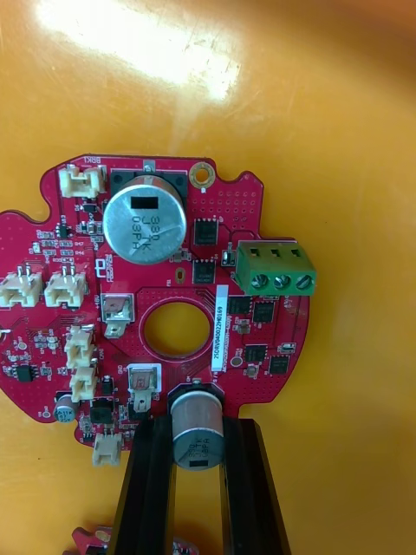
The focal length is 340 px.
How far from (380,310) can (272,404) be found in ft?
0.146

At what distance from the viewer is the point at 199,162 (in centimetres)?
8.3

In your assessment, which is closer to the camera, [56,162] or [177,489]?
[56,162]

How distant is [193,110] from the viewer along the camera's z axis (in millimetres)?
83

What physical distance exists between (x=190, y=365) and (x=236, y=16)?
89 mm

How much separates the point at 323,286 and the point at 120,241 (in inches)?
2.24

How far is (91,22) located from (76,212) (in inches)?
1.75

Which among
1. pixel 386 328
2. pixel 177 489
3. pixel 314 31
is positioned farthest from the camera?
pixel 177 489

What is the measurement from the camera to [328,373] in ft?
0.343

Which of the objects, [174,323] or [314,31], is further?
[174,323]

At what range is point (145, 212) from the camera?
0.075m

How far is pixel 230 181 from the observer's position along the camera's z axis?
8.5cm

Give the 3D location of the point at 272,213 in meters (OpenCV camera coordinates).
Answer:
(0.019, -0.015, 0.090)

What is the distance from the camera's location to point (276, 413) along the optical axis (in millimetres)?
111

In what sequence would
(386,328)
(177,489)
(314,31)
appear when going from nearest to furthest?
1. (314,31)
2. (386,328)
3. (177,489)

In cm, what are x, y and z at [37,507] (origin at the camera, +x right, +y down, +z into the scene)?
(-6.5, 9.5, 13.4)

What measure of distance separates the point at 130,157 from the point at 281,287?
47mm

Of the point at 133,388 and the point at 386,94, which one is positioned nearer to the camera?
the point at 386,94

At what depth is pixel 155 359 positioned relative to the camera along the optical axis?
0.099m

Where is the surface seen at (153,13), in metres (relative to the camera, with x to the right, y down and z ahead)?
(-0.011, -0.059, 0.077)

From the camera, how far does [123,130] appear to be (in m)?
0.086

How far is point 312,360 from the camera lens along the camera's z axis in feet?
0.339
